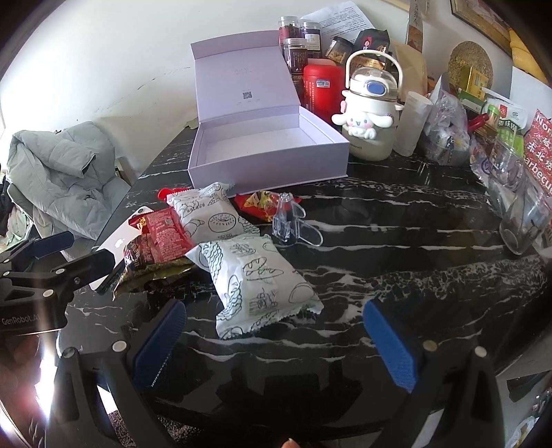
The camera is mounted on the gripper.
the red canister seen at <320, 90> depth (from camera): 0.38 m
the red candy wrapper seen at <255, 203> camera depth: 0.24 m
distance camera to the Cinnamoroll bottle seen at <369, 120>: 0.25 m
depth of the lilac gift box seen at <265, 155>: 0.25 m
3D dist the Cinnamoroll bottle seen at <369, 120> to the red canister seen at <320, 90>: 0.20 m
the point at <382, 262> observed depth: 0.20 m
